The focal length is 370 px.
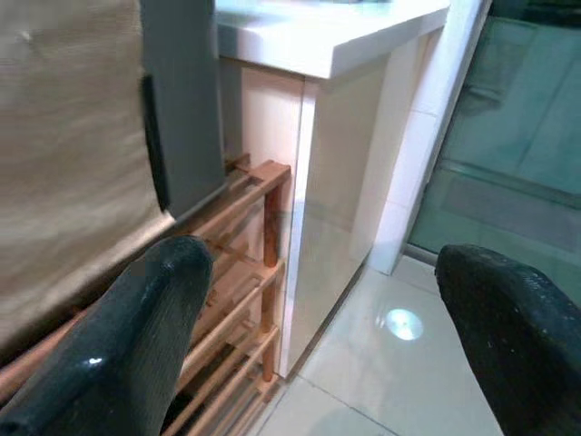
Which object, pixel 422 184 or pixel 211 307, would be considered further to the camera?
pixel 422 184

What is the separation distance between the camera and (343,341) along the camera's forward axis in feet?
3.25

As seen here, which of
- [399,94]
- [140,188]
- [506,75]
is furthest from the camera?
[506,75]

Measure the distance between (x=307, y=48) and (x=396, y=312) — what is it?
870 mm

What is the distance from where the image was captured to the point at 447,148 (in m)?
1.14

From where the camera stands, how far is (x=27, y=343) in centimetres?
27.2

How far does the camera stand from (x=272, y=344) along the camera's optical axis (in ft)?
2.49

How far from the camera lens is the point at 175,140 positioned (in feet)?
1.04

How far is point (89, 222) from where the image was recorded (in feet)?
0.89

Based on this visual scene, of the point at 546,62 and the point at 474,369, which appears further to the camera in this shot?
the point at 546,62

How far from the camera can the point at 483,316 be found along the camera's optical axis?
3.09 inches

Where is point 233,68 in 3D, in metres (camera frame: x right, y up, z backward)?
(-0.072, 0.183, -0.449)

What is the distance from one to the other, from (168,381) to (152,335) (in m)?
0.01

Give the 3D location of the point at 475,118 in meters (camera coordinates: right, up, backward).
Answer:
(0.528, 0.289, -1.059)

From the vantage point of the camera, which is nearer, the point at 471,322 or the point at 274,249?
the point at 471,322

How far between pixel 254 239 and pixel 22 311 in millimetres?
360

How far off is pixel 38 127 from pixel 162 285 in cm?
20.2

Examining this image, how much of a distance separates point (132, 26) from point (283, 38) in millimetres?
192

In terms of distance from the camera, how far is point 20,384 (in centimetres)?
25.8

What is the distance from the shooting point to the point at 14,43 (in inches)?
7.46

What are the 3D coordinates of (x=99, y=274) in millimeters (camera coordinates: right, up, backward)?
(-153, -45, -290)

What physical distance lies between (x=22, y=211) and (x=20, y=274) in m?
0.05

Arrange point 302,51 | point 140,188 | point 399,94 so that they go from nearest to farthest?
point 140,188 < point 302,51 < point 399,94
